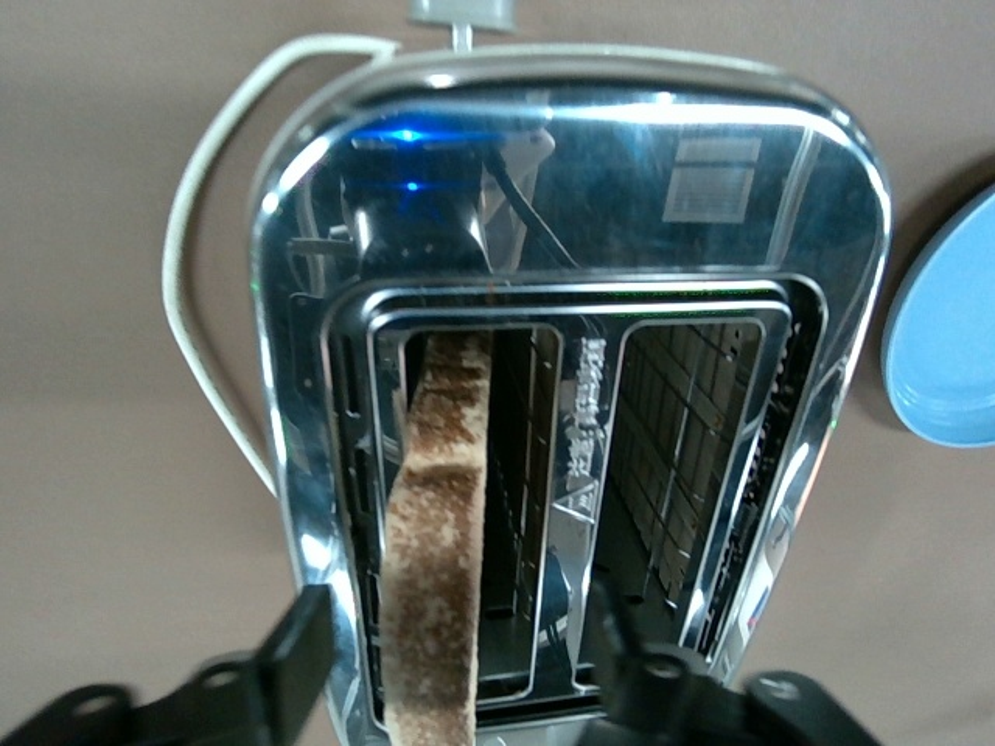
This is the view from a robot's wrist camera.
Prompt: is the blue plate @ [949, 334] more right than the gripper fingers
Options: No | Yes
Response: Yes

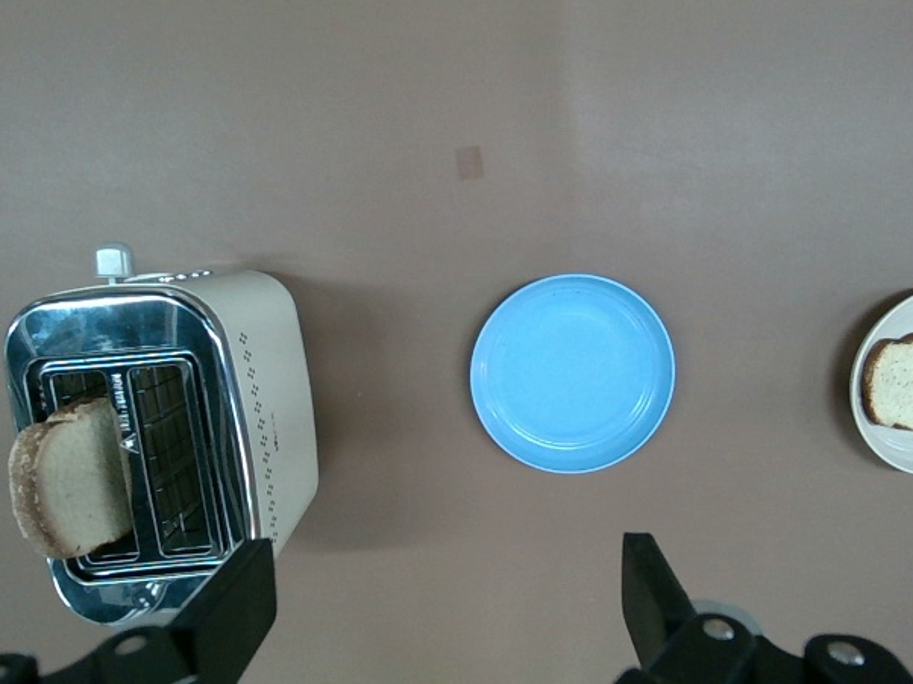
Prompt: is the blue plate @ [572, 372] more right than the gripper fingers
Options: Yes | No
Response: Yes

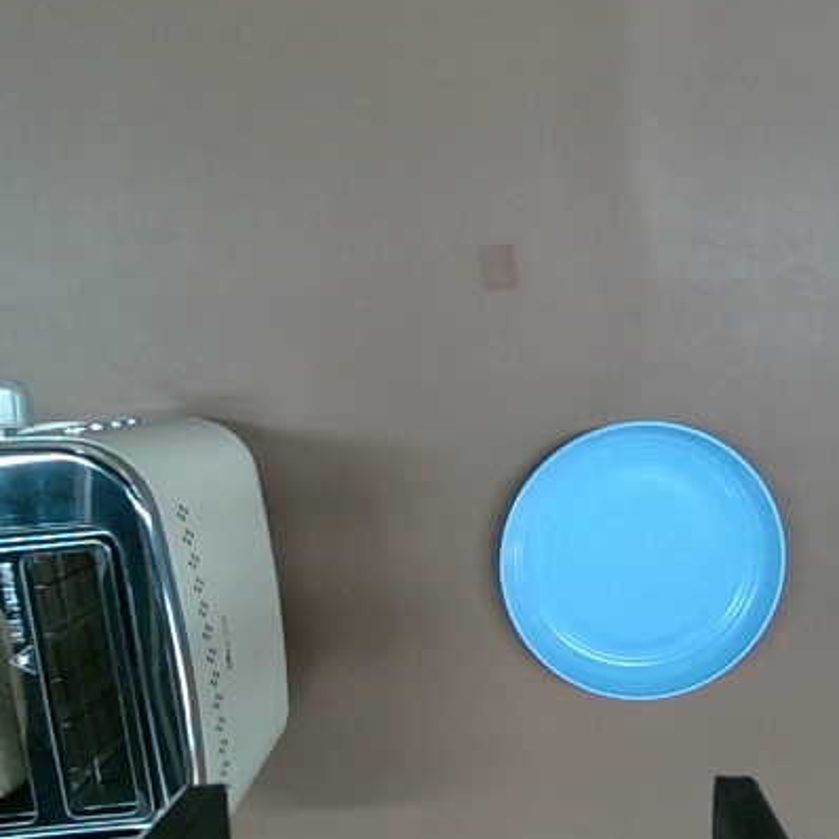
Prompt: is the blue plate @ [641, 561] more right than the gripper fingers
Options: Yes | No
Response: Yes

